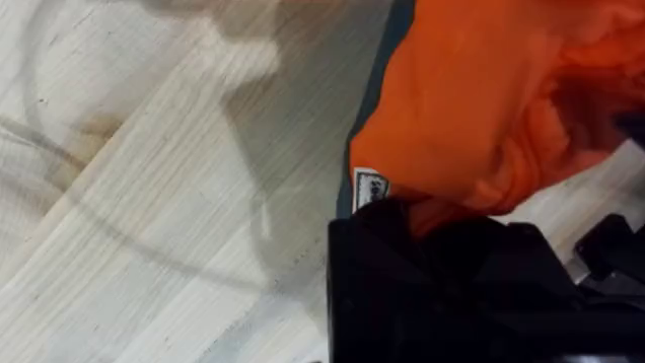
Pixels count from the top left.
For my depth test, please say which of the small white label at (369, 189) and pixel (453, 287) is the farther object. Answer in a sentence.
The small white label at (369, 189) sits farther back.

I'd like the distance from the camera to pixel (224, 45). Tell me briefly.
20.5 cm or so.

Could you check which is nearer to the camera, pixel (581, 210) or pixel (294, 55)? Answer in a sentence.
Pixel (294, 55) is closer to the camera.

